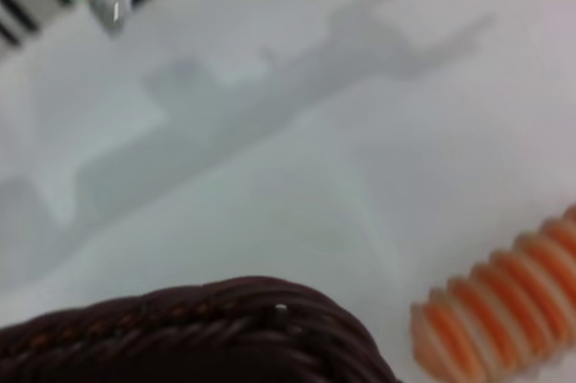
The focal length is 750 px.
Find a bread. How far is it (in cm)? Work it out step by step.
Position in the image: (525, 305)
Endpoints: (492, 254), (549, 357)
Size in the image = sqrt((549 - 492)^2 + (357 - 254)^2) = 118 px
Actual size ≈ 6.8 cm
Depth = focal length * actual size / size in the image = 750 * 6.8 / 118 = 43.2 cm
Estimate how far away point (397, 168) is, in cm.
49.9
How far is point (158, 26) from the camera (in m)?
0.62
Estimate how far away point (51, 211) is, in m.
0.53
